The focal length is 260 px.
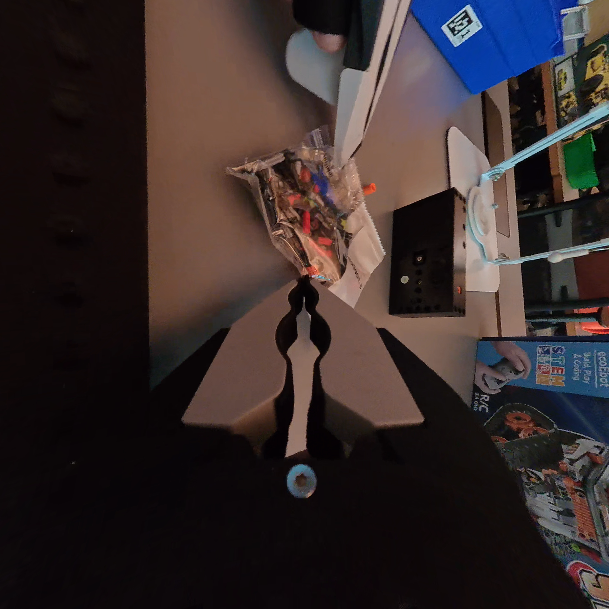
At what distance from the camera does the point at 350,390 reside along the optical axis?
0.07 metres

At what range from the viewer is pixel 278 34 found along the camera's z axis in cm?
17.6

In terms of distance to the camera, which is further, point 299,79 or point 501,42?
point 501,42

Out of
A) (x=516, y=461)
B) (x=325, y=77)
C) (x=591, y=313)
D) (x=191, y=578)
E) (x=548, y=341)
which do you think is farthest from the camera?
(x=591, y=313)

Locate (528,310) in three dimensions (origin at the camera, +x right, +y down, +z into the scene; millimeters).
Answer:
(1036, 26, 1179)

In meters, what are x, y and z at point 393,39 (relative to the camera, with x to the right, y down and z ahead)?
(0.055, -0.163, 0.157)

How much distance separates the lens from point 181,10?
137 millimetres

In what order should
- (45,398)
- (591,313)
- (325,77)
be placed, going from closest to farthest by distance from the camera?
(45,398), (325,77), (591,313)

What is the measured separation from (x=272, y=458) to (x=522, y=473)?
290mm

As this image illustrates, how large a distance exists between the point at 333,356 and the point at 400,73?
0.34 metres

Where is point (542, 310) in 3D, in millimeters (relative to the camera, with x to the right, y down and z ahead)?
(1074, 25, 1152)

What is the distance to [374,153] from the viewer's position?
0.24 m

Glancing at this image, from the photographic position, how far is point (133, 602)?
0.119 feet

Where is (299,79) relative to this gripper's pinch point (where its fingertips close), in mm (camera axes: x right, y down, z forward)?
(-4, -129, 11)

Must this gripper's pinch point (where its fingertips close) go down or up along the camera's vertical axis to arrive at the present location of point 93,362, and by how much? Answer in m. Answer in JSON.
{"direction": "down", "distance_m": 0.036}

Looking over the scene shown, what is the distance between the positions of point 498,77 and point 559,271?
44.48 inches

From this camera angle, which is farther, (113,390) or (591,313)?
(591,313)

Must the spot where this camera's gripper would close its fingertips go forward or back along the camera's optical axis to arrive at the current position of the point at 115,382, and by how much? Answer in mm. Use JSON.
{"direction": "back", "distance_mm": 56}

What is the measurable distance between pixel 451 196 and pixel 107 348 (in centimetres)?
24.9

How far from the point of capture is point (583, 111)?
128.9 cm

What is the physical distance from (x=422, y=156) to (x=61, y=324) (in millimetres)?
353

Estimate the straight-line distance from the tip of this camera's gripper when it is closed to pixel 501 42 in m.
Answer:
0.44

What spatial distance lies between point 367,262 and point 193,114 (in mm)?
141

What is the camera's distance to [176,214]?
130mm

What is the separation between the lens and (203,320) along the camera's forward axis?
0.14m

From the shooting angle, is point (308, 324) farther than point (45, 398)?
Yes

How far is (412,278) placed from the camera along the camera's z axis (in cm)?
22.5
